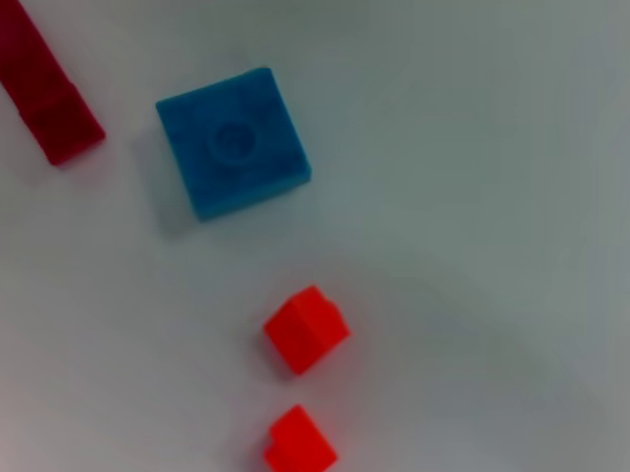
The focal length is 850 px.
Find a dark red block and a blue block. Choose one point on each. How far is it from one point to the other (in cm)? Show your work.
Dark red block: pixel (31, 73), depth ≈ 22.6 cm
Blue block: pixel (233, 141), depth ≈ 22.2 cm
Gap in the image plane ≈ 5.7 cm
Depth gap = 22.6 - 22.2 = 0.4 cm
Distance = √(gap in the image plane² + depth gap²) = √(5.7² + 0.4²) = 5.7 cm
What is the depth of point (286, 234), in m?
0.227
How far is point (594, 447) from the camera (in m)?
0.216
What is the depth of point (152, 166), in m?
0.230
